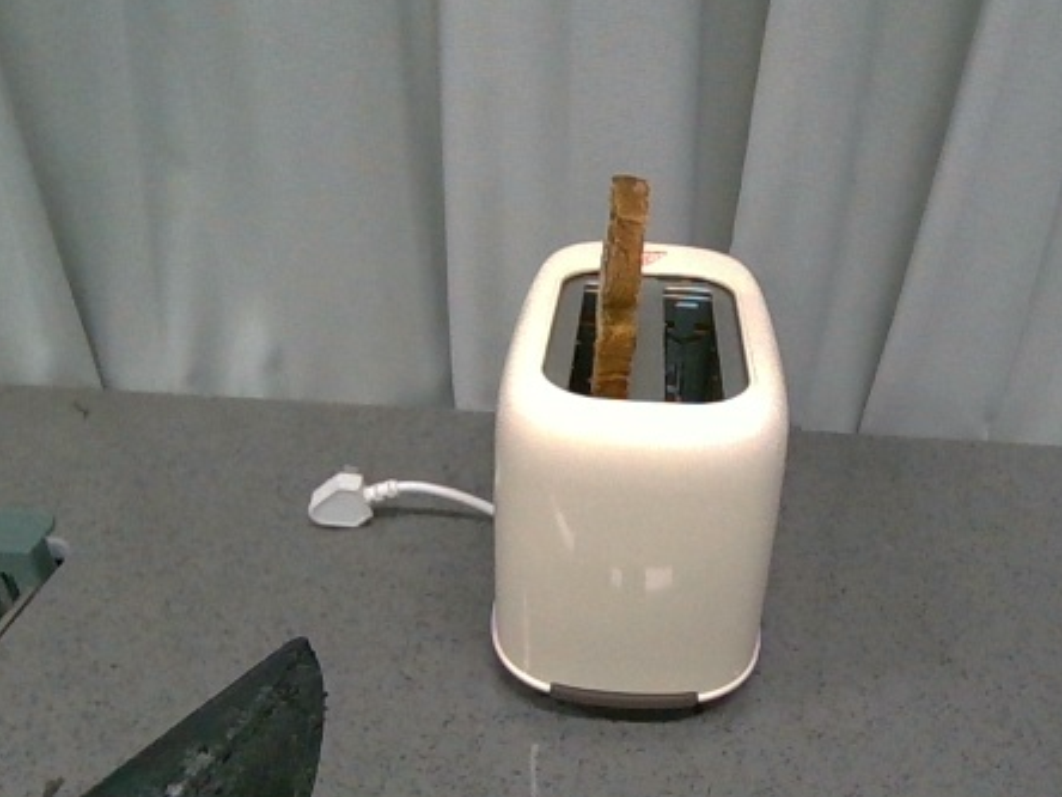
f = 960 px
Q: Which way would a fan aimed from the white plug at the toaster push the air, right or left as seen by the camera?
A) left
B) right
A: B)
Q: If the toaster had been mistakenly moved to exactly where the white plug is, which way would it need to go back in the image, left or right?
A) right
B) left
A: A)
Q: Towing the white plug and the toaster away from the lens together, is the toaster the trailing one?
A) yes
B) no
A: A)
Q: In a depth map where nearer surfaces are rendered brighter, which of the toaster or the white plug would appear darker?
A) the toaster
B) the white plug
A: B)
